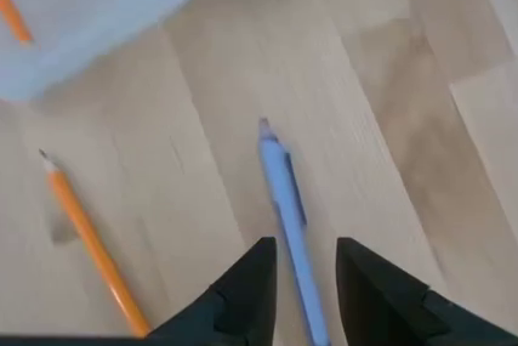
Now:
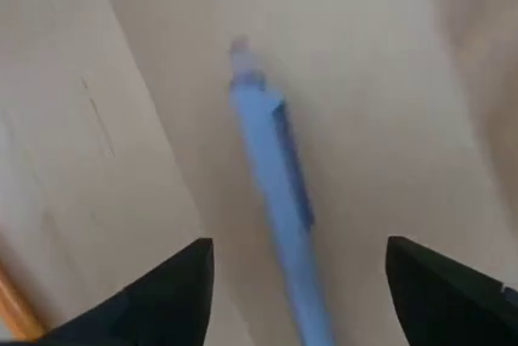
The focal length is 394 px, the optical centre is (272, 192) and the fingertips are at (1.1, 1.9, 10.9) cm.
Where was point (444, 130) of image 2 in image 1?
[379, 170]
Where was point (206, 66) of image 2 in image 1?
[245, 130]
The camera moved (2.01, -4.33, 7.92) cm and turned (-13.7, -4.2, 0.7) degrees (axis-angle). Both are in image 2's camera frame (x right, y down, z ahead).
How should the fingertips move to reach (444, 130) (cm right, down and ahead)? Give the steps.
In image 1: (379, 170)
Lens distortion: small
With the camera's turn undone = (379, 170) rotated by (13.7, 4.2, -0.7) degrees = (415, 69)
Shift in y = 69 - 130 = -61 px
Pixels from centre = 69 - 192 = -123 px
Depth = (focal length * move down - pixels from centre * move ahead) / shift = (394 * (-4.33) - (-123) * 7.92) / (-61) = (-1706.02 - (-974.16)) / (-61) = -731.86 / (-61) = 12.0 cm
Right of the camera = (x - centre x) * depth / focal length = (444 - 272) * 12.0 / 394 = 5.2 cm
Down from the camera = (y - centre y) * depth / focal length = (130 - 192) * 12.0 / 394 = -1.9 cm
From the fingertips = (right, down, depth) - fingertips = (5.2, -1.9, 12.0) - (1.1, 1.9, 10.9) = (4.1, -3.8, 1.1) cm
Between the fingers? no
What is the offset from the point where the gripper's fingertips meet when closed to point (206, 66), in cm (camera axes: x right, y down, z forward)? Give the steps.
In image 1: (245, 130)
Lens distortion: small
With the camera's turn undone = (245, 130) rotated by (13.7, 4.2, -0.7) degrees = (272, 28)
Shift in x = 272 - 206 = 66 px
Pixels from centre = 272 - 272 = 0 px
Depth = (focal length * move right - pixels from centre * move ahead) / shift = (394 * 2.01 - 0 * 7.92) / 66 = (791.94 - 0) / 66 = 791.94 / 66 = 12.0 cm
Right of the camera = (x - centre x) * depth / focal length = (206 - 272) * 12.0 / 394 = -2.0 cm
Down from the camera = (y - centre y) * depth / focal length = (66 - 192) * 12.0 / 394 = -3.8 cm
From the fingertips = (right, down, depth) - fingertips = (-2.0, -3.8, 12.0) - (1.1, 1.9, 10.9) = (-3.1, -5.7, 1.1) cm
Between the fingers? no
